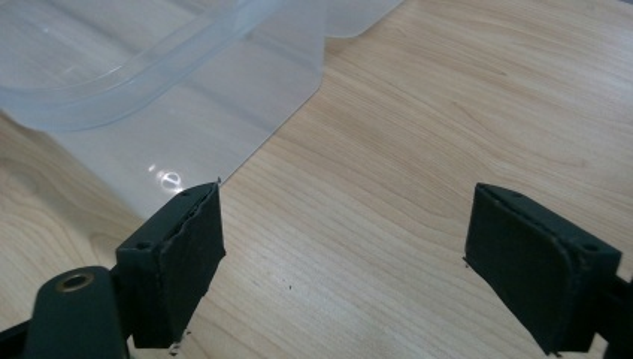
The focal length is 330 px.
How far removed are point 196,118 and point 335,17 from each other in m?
0.17

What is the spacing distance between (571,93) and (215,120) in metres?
0.28

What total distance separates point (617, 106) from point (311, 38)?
24.4cm

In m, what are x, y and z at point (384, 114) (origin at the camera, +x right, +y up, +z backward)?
(0.051, 0.048, -0.241)

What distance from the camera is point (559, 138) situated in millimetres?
234

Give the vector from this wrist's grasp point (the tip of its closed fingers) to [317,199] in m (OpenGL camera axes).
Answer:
(-0.008, -0.006, -0.089)

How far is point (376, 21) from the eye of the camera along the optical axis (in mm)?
305

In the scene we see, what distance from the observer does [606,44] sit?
0.30 meters

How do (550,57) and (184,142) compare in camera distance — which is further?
(550,57)

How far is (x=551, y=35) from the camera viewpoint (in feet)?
0.99

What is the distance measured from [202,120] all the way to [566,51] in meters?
0.32

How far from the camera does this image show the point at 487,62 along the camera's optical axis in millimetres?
277

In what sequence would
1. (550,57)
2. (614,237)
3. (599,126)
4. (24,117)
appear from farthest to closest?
(550,57)
(599,126)
(614,237)
(24,117)

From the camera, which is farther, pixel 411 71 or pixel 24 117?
pixel 411 71

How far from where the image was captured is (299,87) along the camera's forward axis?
23.7 centimetres

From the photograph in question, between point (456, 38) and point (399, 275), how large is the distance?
231 millimetres

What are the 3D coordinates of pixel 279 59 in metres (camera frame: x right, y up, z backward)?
(-0.023, 0.076, -0.206)

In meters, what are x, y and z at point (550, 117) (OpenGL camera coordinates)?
(0.178, 0.047, -0.244)

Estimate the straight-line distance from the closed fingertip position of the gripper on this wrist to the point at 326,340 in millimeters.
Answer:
87

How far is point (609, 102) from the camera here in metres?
0.25

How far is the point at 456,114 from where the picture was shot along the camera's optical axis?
0.24 metres

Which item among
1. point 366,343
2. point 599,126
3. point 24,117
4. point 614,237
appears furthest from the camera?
point 599,126

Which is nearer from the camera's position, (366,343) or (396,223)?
(366,343)

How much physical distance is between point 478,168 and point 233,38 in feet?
0.57

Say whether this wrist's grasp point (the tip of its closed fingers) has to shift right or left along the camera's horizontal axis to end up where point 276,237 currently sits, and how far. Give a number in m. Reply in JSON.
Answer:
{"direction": "left", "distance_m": 0.031}

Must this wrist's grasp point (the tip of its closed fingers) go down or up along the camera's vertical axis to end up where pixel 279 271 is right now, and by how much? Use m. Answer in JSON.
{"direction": "down", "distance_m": 0.044}

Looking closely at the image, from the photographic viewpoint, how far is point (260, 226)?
191mm
